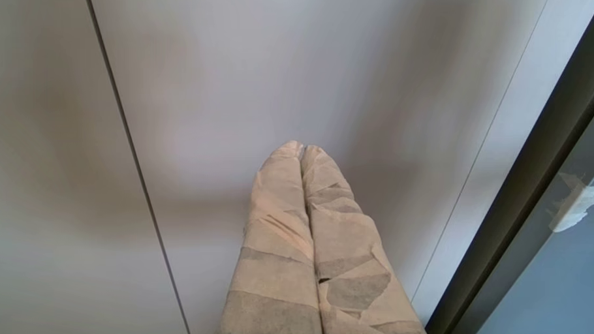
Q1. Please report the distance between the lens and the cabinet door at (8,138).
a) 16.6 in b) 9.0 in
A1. a

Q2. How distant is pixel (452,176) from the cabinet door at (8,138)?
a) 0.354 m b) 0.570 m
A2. b

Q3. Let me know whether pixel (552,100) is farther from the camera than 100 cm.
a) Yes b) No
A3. b

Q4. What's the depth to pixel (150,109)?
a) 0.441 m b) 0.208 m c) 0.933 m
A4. a

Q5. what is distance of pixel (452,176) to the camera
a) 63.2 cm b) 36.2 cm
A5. a

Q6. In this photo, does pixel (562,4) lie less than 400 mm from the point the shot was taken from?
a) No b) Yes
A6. a

